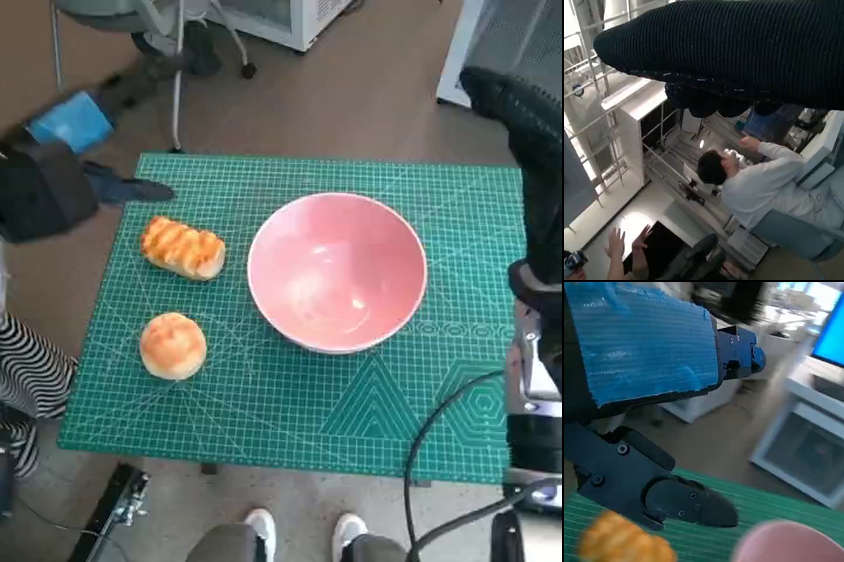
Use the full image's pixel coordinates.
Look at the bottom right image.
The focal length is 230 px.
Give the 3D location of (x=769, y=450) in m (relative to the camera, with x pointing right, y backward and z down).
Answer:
(0.336, -1.159, 0.149)

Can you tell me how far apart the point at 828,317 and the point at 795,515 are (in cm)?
75.3

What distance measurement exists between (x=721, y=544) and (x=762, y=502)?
12.7cm

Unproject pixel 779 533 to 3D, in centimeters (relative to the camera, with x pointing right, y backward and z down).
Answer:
(10.0, -29.5, 14.8)

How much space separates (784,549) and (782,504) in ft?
0.503

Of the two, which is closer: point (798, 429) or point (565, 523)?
point (565, 523)

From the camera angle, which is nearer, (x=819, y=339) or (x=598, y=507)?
(x=598, y=507)

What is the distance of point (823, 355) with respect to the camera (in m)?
0.891

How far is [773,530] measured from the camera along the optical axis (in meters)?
0.291

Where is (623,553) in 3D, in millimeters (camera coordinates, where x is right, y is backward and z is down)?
(-87, -252, 143)

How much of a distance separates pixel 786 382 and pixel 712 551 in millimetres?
733

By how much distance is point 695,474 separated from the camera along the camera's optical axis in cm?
44.4

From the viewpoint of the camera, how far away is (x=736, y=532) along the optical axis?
0.367 meters

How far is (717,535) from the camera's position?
0.356 m

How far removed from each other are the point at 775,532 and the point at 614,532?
198 mm

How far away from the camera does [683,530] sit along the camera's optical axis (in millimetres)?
349

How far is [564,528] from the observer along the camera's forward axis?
0.990 feet

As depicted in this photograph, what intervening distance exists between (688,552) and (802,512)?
0.808 ft

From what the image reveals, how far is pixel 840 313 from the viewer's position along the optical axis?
31.53 inches

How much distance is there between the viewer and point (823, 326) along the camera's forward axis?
2.762 ft

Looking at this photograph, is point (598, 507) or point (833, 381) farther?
point (833, 381)
